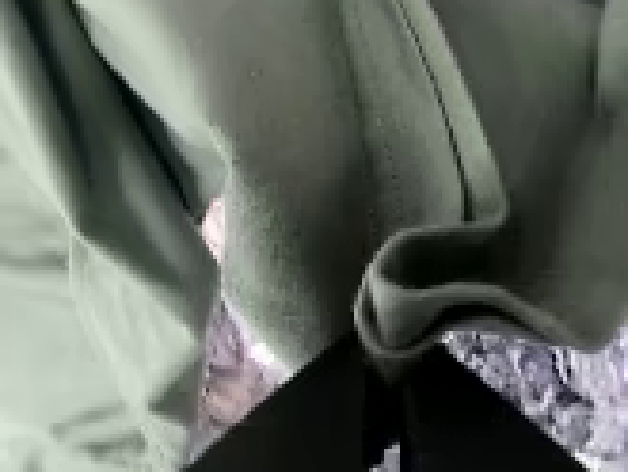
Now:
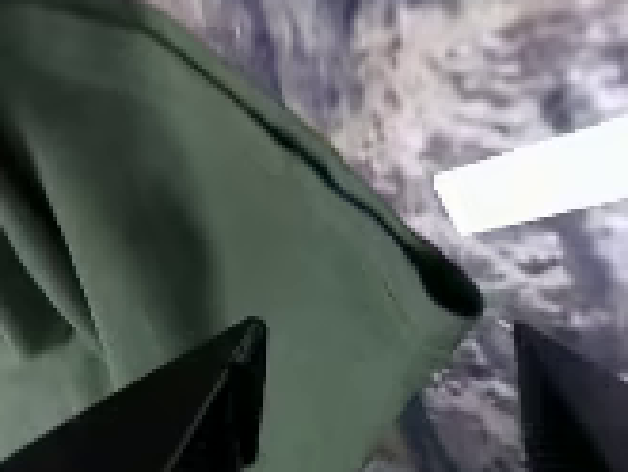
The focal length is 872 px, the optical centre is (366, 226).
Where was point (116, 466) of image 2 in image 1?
on the gripper
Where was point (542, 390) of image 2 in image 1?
on the gripper
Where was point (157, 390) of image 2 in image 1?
on the gripper
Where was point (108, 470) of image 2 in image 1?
on the gripper
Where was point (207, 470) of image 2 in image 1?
on the gripper
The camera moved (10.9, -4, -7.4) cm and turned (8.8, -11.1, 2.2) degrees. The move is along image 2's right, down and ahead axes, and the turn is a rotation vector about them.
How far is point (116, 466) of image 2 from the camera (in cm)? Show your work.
Match in image 1: it moves with the camera, so can't triangulate
Depth ≈ 12.9 cm
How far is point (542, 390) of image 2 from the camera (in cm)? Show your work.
Match in image 1: it moves with the camera, so can't triangulate
Depth ≈ 17.1 cm
